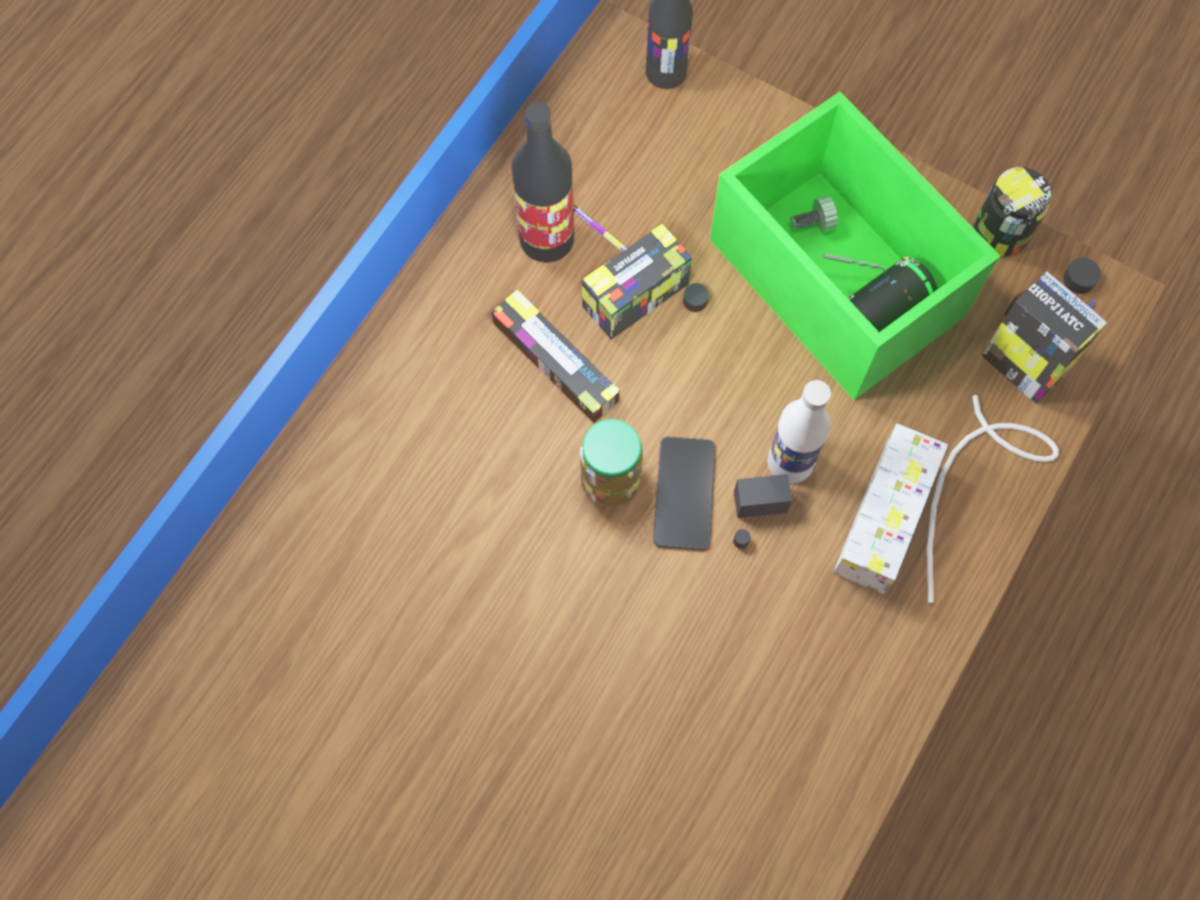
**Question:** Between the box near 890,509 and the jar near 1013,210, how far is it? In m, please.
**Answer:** 0.43 m.

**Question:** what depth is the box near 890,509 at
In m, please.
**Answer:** 1.70 m.

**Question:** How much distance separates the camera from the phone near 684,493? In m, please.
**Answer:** 1.78 m.

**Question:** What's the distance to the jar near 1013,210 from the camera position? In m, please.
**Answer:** 1.80 m.

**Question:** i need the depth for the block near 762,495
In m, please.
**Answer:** 1.73 m.

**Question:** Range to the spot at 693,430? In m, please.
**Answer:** 1.81 m.

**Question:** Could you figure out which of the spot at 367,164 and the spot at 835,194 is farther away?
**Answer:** The spot at 367,164.

